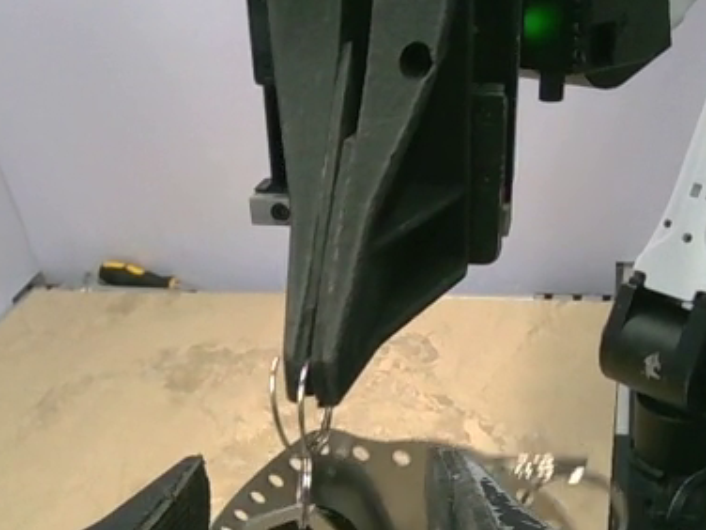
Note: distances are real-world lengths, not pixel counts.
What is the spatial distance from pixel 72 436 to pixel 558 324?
1.541ft

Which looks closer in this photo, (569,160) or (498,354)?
(498,354)

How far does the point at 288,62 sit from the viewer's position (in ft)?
0.65

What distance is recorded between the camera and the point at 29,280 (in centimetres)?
107.2

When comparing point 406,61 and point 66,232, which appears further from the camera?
point 66,232

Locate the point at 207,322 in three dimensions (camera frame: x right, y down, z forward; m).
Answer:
(-0.158, 0.064, 0.882)

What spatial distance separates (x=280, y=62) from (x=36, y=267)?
0.97m

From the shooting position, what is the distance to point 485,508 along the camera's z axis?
0.12 metres

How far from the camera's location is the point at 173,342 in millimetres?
854

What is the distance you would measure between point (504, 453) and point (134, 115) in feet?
1.86

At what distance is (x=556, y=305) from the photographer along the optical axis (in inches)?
31.69

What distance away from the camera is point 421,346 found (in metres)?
0.78

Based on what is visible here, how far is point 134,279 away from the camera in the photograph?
1021mm

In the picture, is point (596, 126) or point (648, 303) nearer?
point (648, 303)

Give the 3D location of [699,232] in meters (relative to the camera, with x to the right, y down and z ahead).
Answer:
(0.212, -0.020, 0.490)

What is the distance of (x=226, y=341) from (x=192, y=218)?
195 millimetres

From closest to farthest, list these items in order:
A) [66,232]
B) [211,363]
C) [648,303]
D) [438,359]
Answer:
[648,303]
[438,359]
[211,363]
[66,232]

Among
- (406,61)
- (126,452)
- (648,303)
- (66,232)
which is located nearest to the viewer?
(406,61)

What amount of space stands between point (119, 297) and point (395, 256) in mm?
820

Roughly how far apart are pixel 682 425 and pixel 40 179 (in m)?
0.81

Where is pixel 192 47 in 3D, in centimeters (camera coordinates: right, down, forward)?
(-16.7, -22.4, 86.3)

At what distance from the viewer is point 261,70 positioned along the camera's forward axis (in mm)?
229

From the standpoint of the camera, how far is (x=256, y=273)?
0.98m
